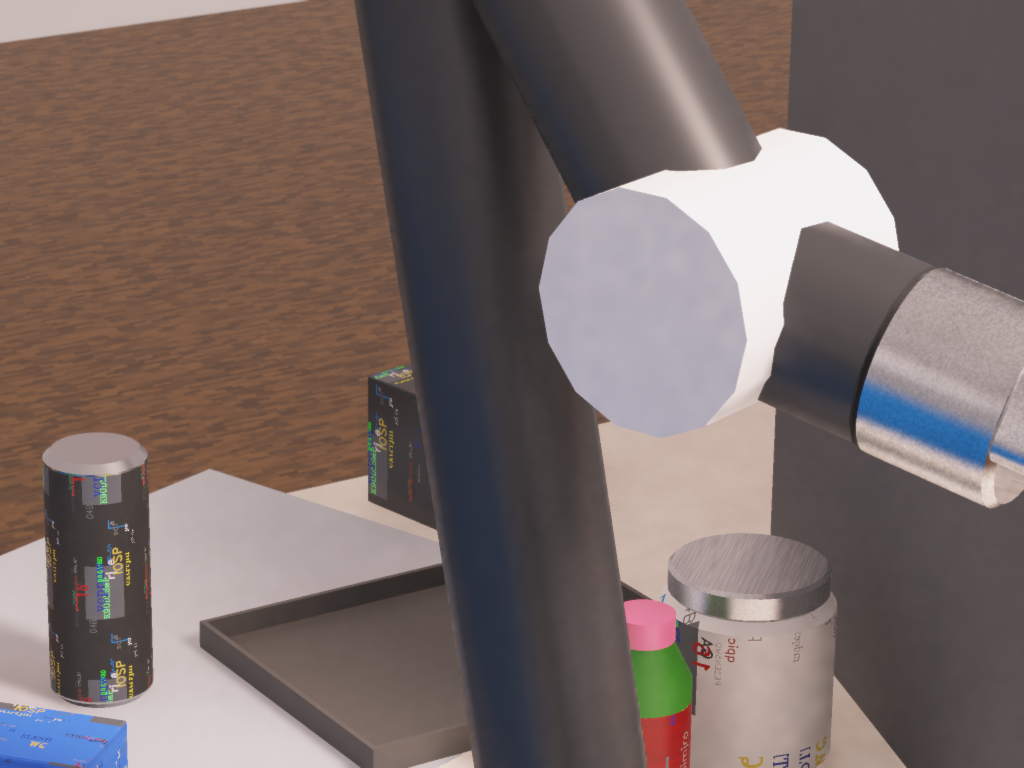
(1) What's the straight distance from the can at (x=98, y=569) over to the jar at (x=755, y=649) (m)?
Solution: 0.34 meters.
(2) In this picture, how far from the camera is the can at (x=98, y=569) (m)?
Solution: 1.75 meters.
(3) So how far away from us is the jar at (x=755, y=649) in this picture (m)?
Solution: 1.67 meters.
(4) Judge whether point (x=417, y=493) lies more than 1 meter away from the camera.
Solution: Yes.
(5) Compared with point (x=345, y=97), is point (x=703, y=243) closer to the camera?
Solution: Yes.
